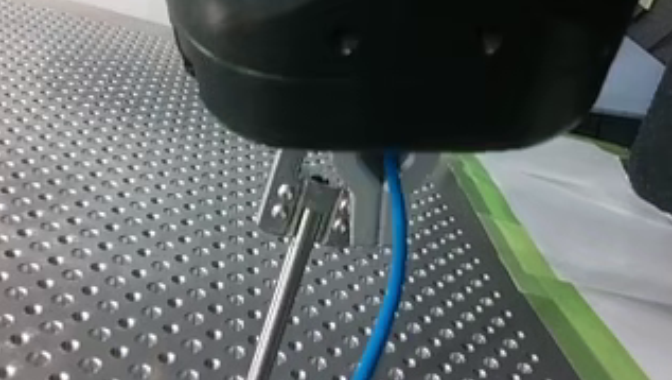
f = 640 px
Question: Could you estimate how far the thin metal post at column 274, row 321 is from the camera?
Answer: 0.22 meters

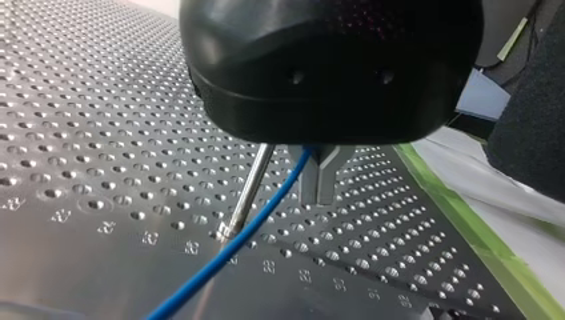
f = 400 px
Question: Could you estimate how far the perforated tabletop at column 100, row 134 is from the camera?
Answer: 0.27 meters

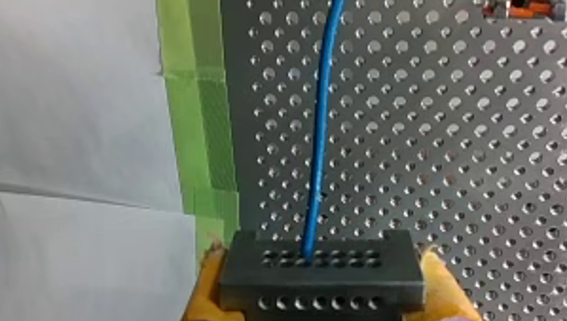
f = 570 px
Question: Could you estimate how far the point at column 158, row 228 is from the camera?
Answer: 0.51 meters

